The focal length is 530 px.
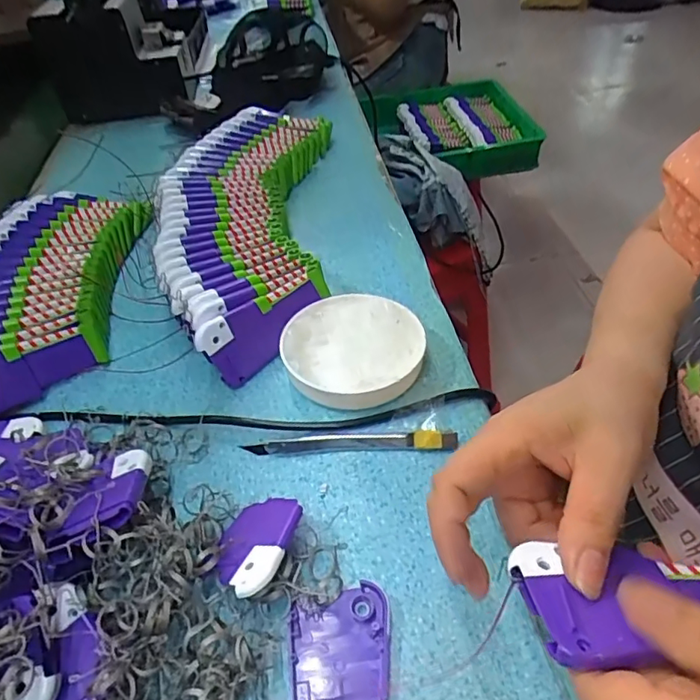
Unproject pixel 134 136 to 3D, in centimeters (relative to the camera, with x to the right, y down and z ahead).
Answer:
(-29.3, -29.0, 71.8)

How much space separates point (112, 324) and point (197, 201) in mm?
144

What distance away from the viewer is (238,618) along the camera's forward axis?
27.3 cm

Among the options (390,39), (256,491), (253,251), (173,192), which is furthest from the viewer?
(390,39)

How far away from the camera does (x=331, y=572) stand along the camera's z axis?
0.30 metres

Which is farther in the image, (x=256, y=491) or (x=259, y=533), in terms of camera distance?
(x=256, y=491)

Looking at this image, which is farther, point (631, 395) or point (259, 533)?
point (259, 533)

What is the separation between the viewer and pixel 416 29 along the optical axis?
4.307ft

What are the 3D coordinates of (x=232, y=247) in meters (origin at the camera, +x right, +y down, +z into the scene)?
(-0.103, -0.090, 0.465)

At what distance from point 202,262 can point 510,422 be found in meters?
0.29

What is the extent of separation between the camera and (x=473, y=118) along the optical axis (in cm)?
130.5

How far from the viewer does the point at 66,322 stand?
1.368 ft

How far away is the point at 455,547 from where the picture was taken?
0.23 meters

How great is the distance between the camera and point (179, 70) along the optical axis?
2.630 feet

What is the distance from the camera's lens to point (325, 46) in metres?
0.86

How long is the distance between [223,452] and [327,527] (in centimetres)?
9.3

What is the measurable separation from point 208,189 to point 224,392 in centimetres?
23.9

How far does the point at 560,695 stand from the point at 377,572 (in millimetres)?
106

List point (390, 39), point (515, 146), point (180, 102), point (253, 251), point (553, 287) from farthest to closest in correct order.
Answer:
point (553, 287) → point (390, 39) → point (515, 146) → point (180, 102) → point (253, 251)

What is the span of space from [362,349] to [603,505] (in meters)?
0.21

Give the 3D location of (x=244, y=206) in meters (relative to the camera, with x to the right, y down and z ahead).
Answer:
(-0.103, -0.141, 0.520)

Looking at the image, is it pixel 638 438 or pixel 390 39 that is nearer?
pixel 638 438

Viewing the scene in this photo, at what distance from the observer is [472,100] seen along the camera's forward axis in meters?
1.36
